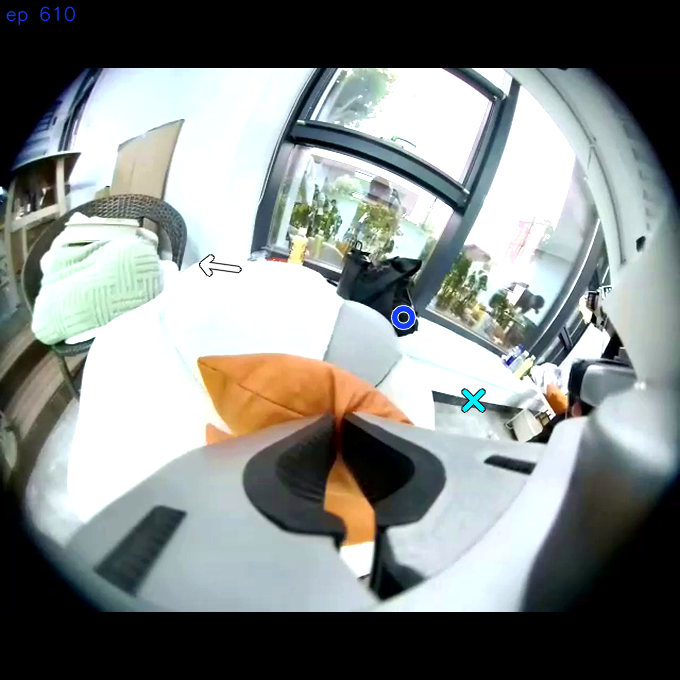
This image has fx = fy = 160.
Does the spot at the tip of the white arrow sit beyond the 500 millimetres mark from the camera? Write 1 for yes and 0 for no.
0

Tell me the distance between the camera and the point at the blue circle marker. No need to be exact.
I'd say 510 millimetres.

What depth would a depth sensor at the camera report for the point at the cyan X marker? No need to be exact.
It's roughly 966 millimetres from the lens.

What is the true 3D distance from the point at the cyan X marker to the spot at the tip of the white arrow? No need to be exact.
Roughly 1628 millimetres in a straight line.

